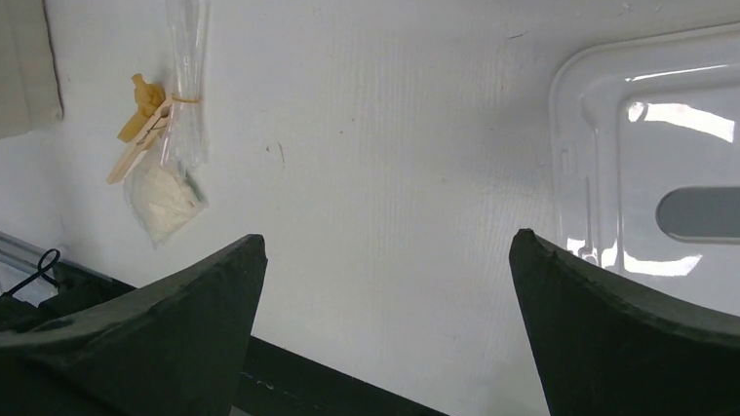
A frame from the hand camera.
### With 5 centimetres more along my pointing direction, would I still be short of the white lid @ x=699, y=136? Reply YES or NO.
YES.

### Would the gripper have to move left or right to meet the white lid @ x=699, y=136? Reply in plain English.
Right, no doubt.

